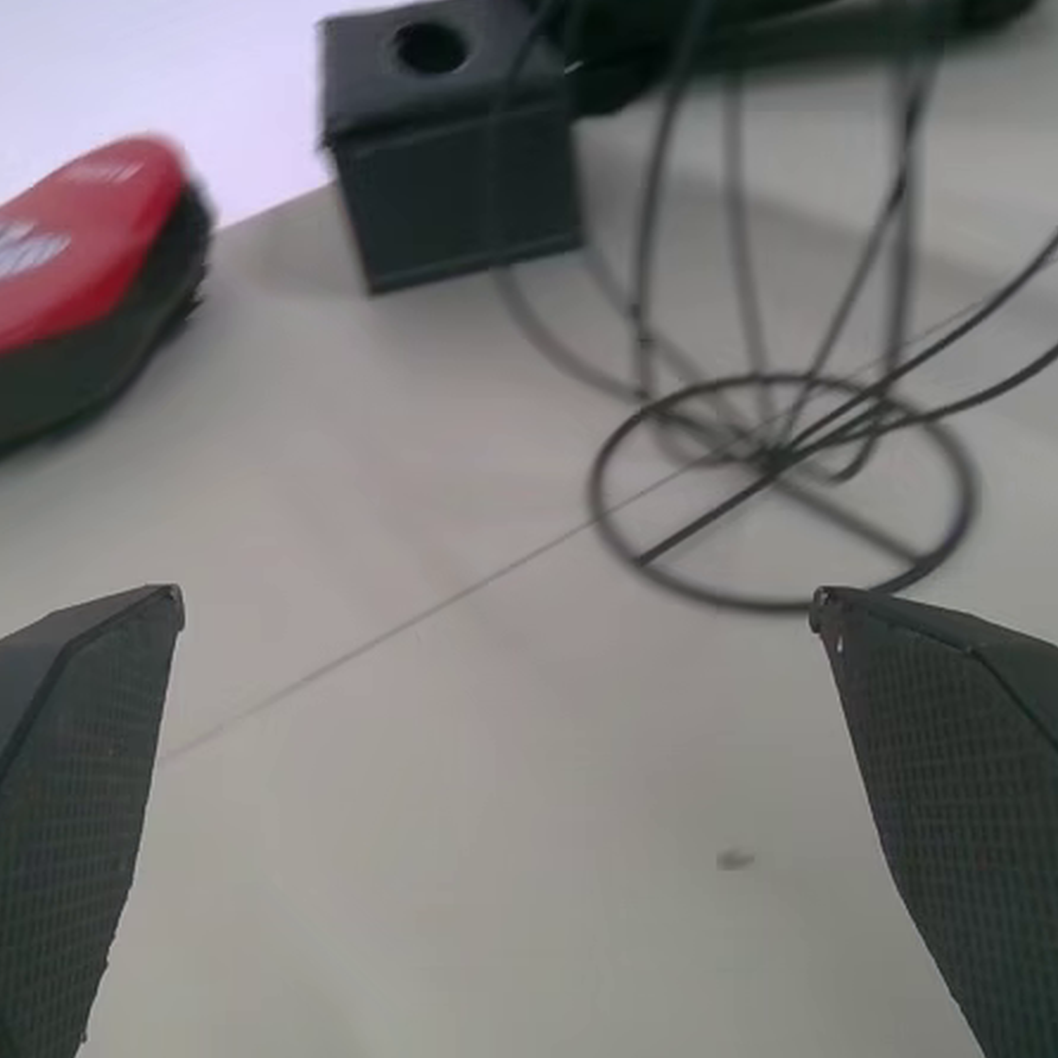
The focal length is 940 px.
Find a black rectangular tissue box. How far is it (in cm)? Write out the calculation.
Location: (409, 150)
Opposite edges: (336, 158), (567, 119)
Span in the image = √((567 - 336)² + (158 - 119)²) = 234 px
Physical span ≈ 11.2 cm
Distance from the camera = focal length × physical span / span in the image = 940 × 11.2 / 234 = 45.0 cm
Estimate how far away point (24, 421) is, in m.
0.42
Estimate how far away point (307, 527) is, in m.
0.36
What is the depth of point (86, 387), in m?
0.43
